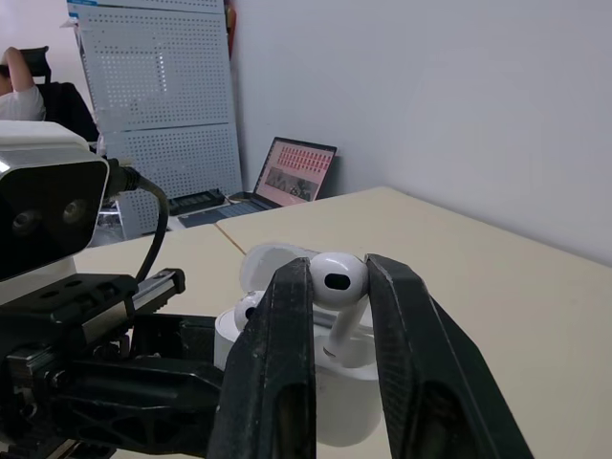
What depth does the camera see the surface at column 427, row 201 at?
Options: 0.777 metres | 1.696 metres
0.777 metres
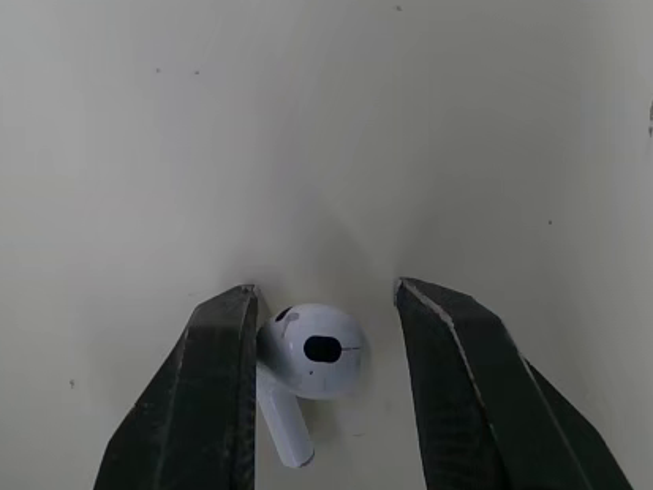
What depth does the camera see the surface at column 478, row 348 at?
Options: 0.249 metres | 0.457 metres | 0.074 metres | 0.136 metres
0.074 metres
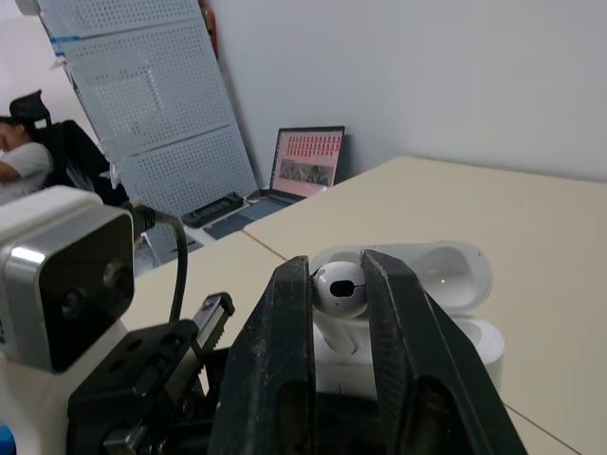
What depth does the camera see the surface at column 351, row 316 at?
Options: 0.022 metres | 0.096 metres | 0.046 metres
0.096 metres
